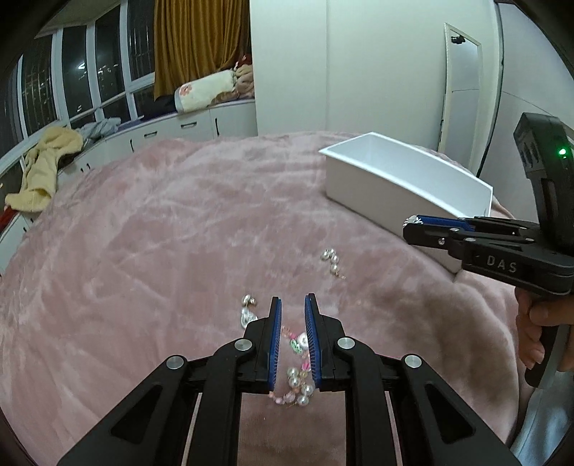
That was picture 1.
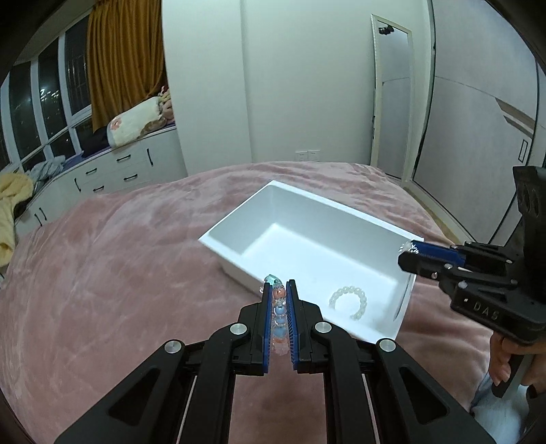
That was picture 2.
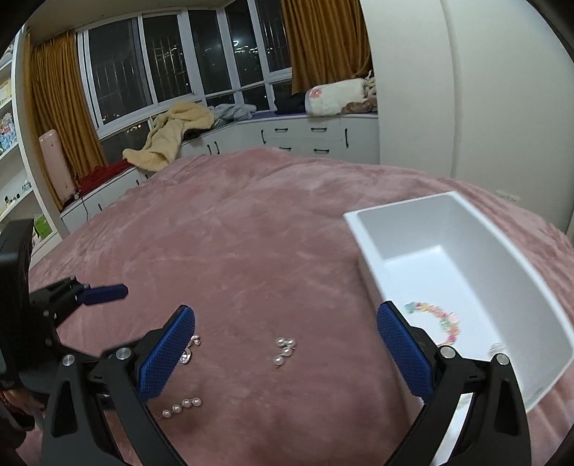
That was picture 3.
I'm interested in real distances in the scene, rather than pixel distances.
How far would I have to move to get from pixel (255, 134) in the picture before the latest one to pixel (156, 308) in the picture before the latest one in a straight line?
107.2 cm
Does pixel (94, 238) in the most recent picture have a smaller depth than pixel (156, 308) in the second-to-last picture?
no
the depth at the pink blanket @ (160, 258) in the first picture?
28.5 cm
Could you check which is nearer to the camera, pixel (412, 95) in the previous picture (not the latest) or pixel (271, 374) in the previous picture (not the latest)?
pixel (271, 374) in the previous picture (not the latest)
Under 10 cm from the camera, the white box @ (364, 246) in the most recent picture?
no
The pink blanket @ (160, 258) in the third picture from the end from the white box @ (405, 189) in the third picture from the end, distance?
36.0 cm
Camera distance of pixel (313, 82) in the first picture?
90.4 cm
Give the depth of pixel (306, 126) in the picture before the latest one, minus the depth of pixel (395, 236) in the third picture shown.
83.6 cm
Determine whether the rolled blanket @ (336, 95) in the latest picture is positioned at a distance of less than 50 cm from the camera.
no
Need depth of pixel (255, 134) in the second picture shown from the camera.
110.3 cm
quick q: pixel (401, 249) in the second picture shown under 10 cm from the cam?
no
